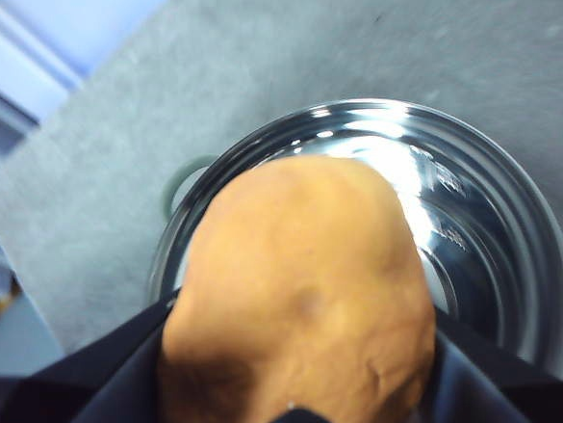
- Give the depth of the spot at <207, 37> relative to the camera. I need it in inches.
= 23.8
- How far off is the spot at <224, 238> from whoever took this picture (inches)?
= 3.4
- Where along the depth axis is the spot at <454, 268>, counting from the camera (inches)?
= 11.4
- depth of the spot at <313, 421>
I need it in inches.
= 2.8
- the depth at the spot at <372, 118> (inches)?
= 10.8
- What's the camera's distance to the spot at <69, 333> (inches)?
= 18.6
- Is the spot at <22, 149> more than 50 in from where the picture was taken? (yes/no)
= No.
